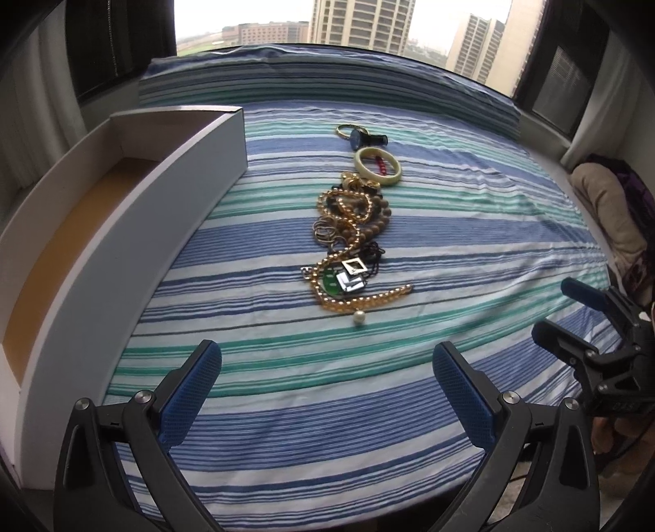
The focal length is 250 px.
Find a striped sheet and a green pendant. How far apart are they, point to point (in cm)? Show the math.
Striped sheet: at (326, 422), depth ≈ 18.0 cm
Green pendant: at (330, 285), depth ≈ 25.0 cm
Difference across the image ≈ 10.9 cm
Depth difference = 25.0 - 18.0 = 7.0 cm
Distance = √(difference across the image² + depth difference²) = √(10.9² + 7.0²) = 13.0 cm
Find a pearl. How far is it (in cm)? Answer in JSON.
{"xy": [360, 316], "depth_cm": 22.9}
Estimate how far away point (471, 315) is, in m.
0.246
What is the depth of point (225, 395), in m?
0.182
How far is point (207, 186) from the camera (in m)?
0.262
